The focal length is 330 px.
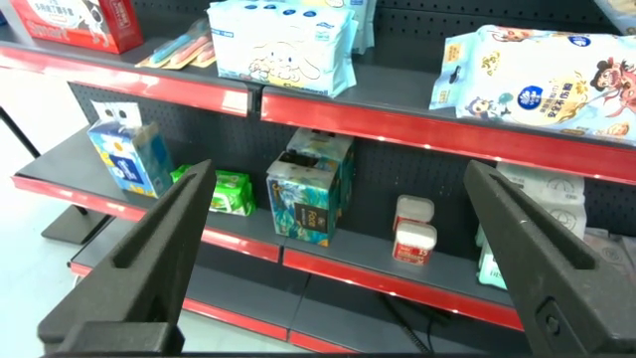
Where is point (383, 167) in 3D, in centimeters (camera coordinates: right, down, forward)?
(17.3, -5.2, 86.5)

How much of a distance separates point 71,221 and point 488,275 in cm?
146.4

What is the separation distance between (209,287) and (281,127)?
1.838 feet

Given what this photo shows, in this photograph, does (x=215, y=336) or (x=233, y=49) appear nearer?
(x=233, y=49)

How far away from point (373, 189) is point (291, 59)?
1.672 ft

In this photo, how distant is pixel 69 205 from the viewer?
137.1cm

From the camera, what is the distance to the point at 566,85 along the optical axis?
37.4 cm

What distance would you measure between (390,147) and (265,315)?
1.997ft

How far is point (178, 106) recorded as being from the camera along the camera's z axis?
913mm

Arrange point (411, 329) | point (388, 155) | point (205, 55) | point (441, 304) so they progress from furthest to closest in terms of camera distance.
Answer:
1. point (411, 329)
2. point (388, 155)
3. point (441, 304)
4. point (205, 55)

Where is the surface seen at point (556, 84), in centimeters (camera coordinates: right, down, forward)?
(27.7, -12.1, 37.6)

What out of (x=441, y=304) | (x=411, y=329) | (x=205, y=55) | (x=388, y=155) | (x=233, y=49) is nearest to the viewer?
(x=233, y=49)

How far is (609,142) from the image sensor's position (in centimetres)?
39.7

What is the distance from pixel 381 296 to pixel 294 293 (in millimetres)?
274

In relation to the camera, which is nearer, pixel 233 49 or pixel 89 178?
pixel 233 49

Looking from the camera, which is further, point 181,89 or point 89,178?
point 89,178

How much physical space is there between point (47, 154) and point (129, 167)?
0.386 metres

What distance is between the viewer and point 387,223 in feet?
2.656

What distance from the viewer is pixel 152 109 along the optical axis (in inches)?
37.46

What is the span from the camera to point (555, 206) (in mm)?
654

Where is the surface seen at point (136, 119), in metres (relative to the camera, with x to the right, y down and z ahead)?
(-0.418, -0.156, 0.745)

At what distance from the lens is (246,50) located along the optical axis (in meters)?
0.471

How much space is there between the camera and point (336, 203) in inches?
28.54
